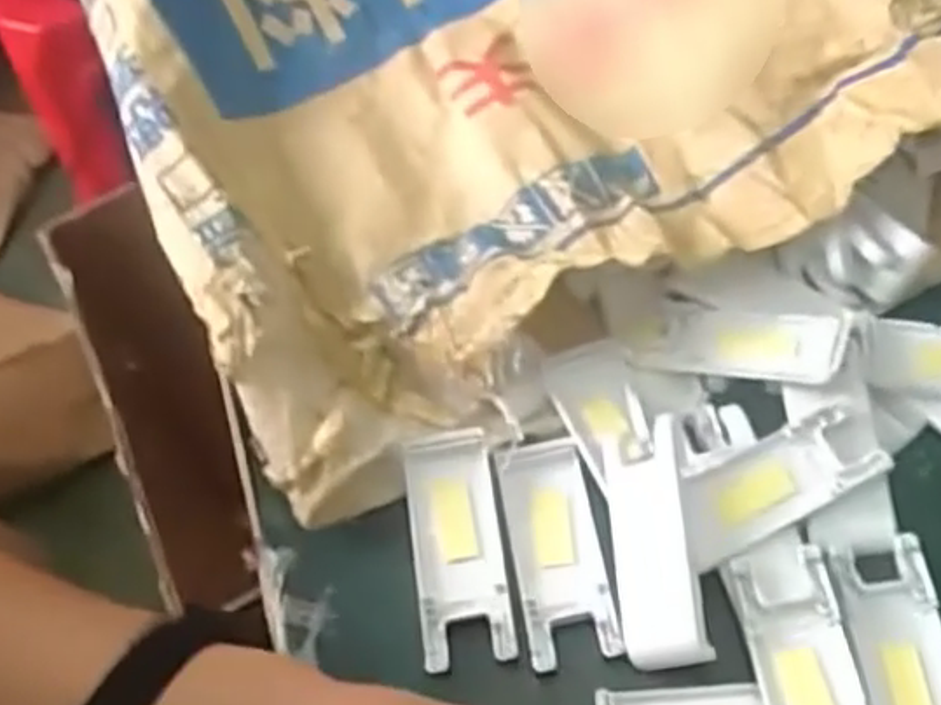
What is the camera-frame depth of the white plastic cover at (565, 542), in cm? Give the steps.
Opposite edges: (510, 445), (553, 672)
Real size across the line of sight ~ 10.2 cm
Size in pixels = sqrt((553 - 510)**2 + (672 - 445)**2) = 231 px
Focal length ~ 1040 px
Depth = focal length * real size / size in pixels = 1040 * 10.2 / 231 = 45.9 cm
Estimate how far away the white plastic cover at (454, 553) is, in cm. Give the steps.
Opposite edges: (465, 431), (501, 663)
Real size across the line of sight ~ 10.4 cm
Size in pixels = sqrt((501 - 465)**2 + (663 - 431)**2) = 235 px
Depth = focal length * real size / size in pixels = 1040 * 10.4 / 235 = 46.0 cm
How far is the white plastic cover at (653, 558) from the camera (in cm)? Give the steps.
Opposite edges: (656, 417), (695, 666)
Real size across the line of sight ~ 10.7 cm
Size in pixels = sqrt((695 - 656)**2 + (666 - 417)**2) = 252 px
Depth = focal length * real size / size in pixels = 1040 * 10.7 / 252 = 44.2 cm
